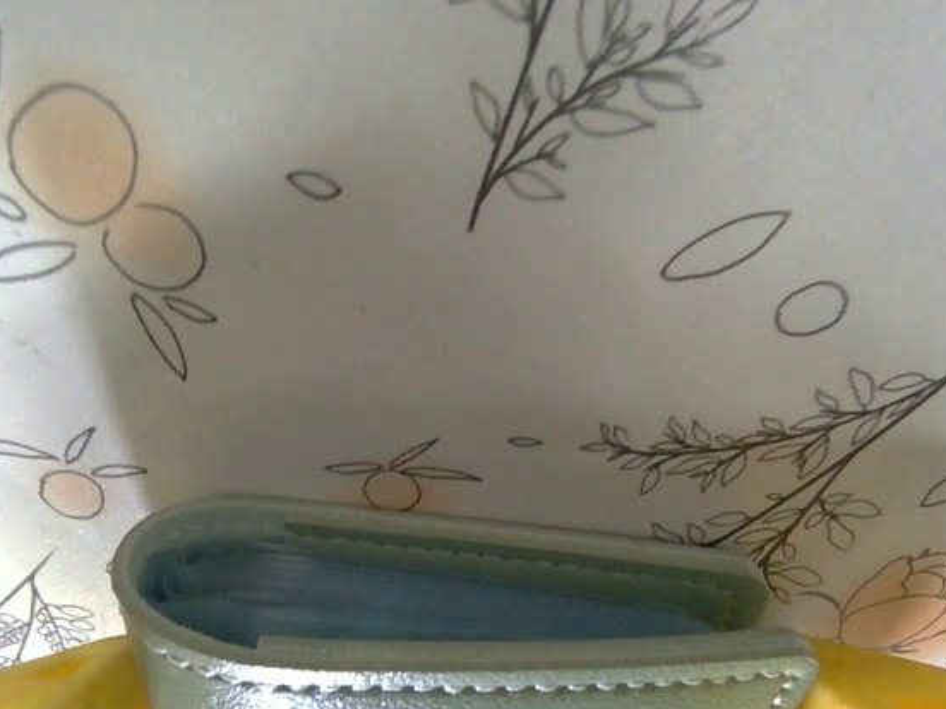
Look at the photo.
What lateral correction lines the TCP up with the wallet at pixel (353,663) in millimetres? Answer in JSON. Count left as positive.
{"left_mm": 10}
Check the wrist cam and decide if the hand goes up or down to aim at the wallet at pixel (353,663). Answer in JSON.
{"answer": "up"}
